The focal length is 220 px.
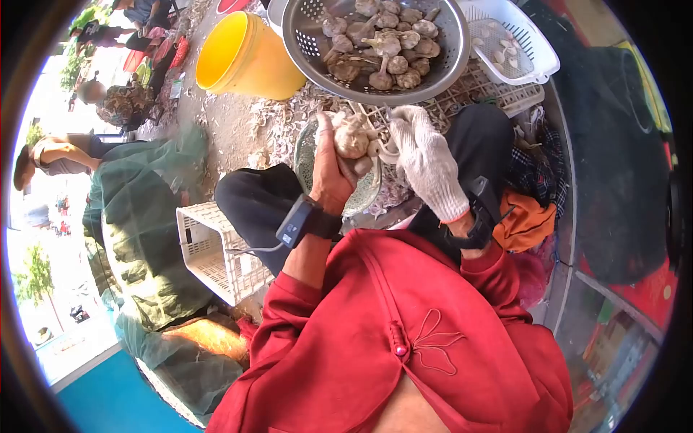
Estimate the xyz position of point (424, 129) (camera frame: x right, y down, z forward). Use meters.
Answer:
(0.091, -0.107, 0.233)

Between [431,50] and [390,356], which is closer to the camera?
[390,356]

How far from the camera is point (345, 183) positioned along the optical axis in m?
0.315

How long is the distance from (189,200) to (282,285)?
1595 mm

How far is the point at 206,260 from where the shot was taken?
1129mm

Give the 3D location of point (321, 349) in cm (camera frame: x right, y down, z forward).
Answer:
(-2.9, 14.6, 22.0)

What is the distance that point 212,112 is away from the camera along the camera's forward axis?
1107 mm

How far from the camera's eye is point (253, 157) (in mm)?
930

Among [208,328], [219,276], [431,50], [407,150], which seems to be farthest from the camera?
[208,328]

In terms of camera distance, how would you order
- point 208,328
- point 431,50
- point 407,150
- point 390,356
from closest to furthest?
point 390,356, point 407,150, point 431,50, point 208,328

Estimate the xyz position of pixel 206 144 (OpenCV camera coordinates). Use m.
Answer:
(-0.931, -0.505, 1.190)

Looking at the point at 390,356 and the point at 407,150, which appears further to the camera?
the point at 407,150

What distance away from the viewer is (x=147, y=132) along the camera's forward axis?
1509mm

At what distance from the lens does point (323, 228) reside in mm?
313

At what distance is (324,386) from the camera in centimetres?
16.5

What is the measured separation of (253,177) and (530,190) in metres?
0.784

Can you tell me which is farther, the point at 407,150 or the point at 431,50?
the point at 431,50

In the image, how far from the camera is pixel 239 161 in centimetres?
105.8

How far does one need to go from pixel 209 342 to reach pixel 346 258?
137.3 centimetres

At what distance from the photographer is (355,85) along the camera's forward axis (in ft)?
1.358

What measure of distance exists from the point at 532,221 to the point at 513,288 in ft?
1.285

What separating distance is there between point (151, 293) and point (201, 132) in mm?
1091

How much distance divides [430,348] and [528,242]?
61.1 cm
